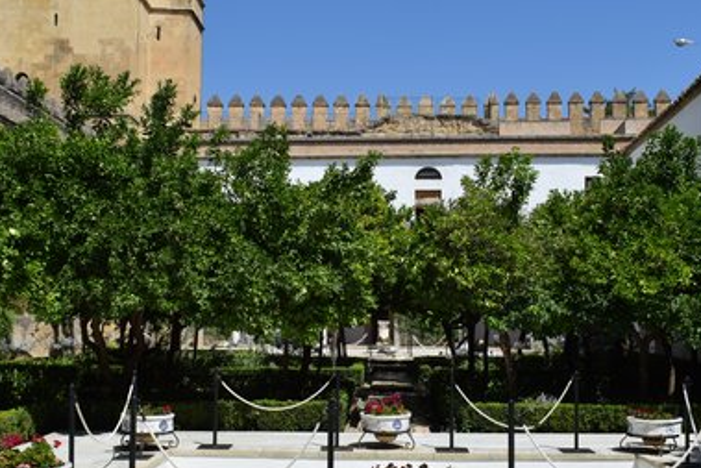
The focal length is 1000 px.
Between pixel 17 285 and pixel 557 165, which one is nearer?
pixel 17 285

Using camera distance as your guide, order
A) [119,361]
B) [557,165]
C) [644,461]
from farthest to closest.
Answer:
1. [557,165]
2. [119,361]
3. [644,461]

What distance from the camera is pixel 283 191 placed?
17367mm

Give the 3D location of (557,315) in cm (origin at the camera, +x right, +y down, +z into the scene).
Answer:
(378, 149, 1810)

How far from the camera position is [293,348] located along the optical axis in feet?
115

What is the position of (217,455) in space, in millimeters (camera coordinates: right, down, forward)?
(-1863, 3106, 13884)

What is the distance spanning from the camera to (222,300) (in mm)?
16122

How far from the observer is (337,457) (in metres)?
13.9

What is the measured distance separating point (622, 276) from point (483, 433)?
3.64m

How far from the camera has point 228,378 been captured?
20994mm

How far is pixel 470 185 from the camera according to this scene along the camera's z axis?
814 inches

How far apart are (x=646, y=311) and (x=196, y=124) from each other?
25619 millimetres

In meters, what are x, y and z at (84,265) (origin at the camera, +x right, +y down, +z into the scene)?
(-4.11, 0.49, 15.47)

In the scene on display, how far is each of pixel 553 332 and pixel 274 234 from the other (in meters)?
5.76

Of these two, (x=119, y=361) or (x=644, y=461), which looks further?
(x=119, y=361)

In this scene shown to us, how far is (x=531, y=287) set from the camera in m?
18.6

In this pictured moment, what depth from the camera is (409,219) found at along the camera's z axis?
23.8 meters

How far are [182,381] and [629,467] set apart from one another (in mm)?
9762

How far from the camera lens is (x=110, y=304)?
15262mm

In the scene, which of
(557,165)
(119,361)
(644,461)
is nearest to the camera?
(644,461)

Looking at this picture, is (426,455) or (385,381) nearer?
(426,455)

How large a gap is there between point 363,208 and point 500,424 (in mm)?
7337

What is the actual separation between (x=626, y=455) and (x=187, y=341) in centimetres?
2530
